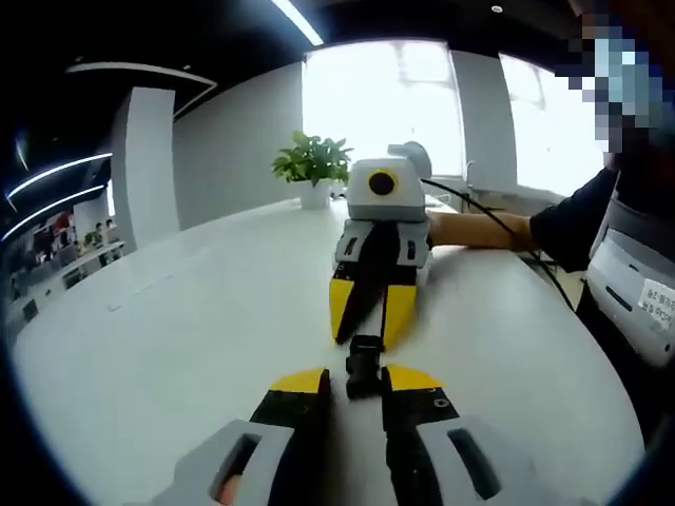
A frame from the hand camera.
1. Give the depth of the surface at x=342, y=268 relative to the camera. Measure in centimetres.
19 centimetres
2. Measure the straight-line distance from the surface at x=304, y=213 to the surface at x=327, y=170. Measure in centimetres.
26 centimetres
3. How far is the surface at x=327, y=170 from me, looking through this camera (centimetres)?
91 centimetres
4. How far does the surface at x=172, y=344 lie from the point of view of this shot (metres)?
0.15 metres
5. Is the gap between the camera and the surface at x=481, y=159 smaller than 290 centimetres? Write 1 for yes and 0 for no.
1
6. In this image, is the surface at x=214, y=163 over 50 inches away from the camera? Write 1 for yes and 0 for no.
1
